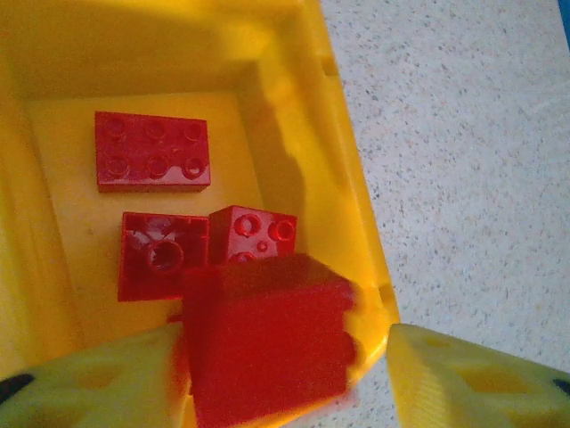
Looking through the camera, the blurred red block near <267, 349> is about 7.7 centimeters away.
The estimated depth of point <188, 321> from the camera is 8.5 centimeters.
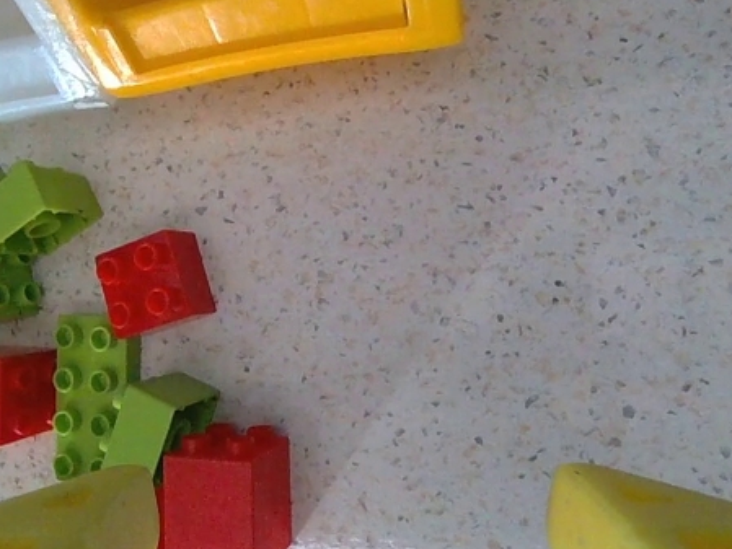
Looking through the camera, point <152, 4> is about 18.9 centimeters away.
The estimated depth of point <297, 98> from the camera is 22.6 centimeters.
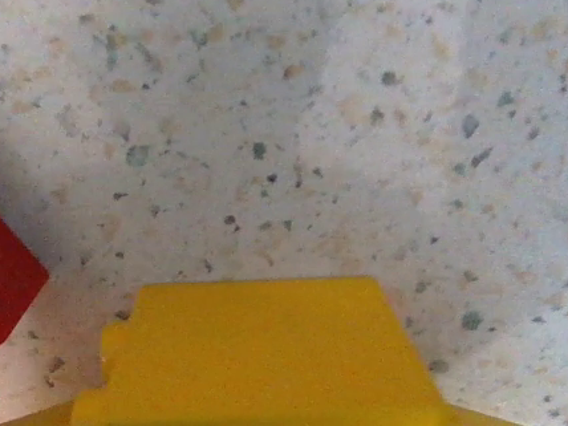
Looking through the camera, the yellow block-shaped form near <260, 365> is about 6.6 centimeters away.
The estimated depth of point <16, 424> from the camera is 7.3 centimeters.
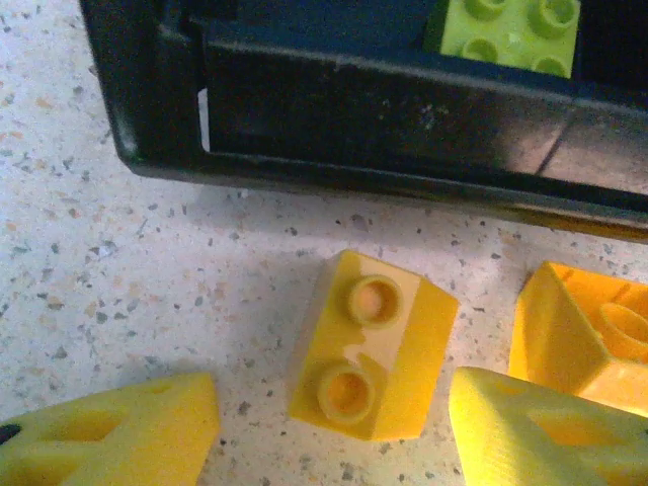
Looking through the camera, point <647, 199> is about 7.4 centimeters away.
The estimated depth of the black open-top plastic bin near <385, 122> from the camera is 6.5 centimeters.
